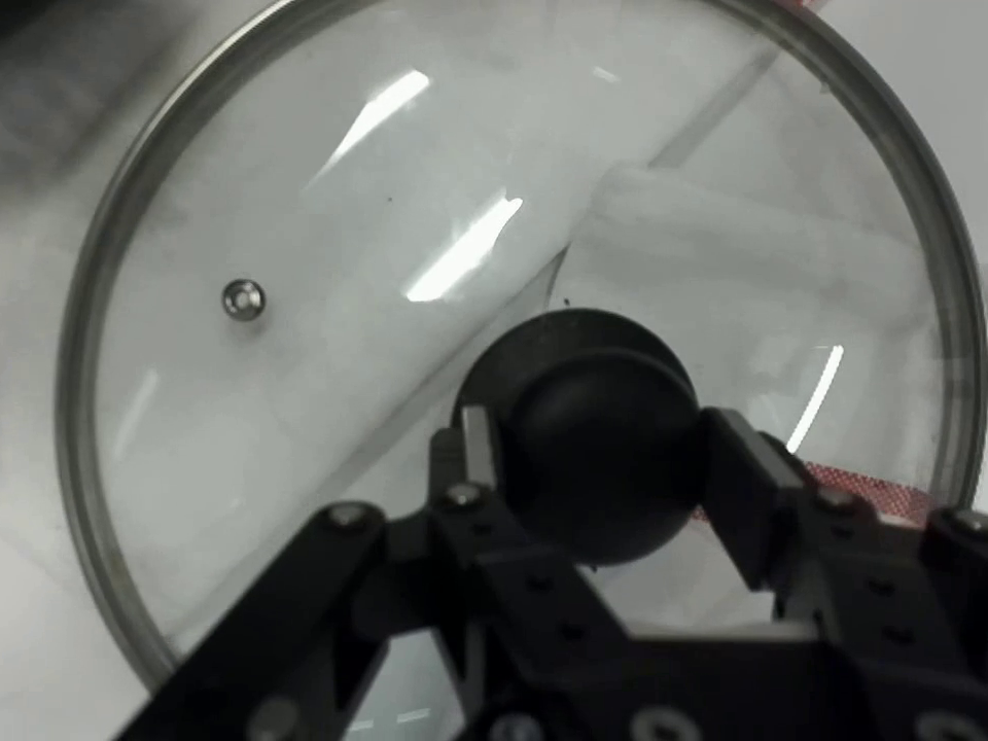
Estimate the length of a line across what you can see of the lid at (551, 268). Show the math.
Real size ≈ 24.3 cm
Edge pixels: (60, 379), (944, 180)
Apparent size = sqrt((944 - 60)^2 + (379 - 180)^2) = 906 px
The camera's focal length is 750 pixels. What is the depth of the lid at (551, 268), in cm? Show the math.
Depth = focal length * real size / apparent size = 750 * 24.3 / 906 = 20.1 cm
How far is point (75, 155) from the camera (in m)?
0.19
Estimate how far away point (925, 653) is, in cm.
8.5
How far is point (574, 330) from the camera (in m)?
0.17
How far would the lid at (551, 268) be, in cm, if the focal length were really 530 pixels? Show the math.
Depth = focal length * real size / apparent size = 530 * 24.3 / 906 = 14.2 cm
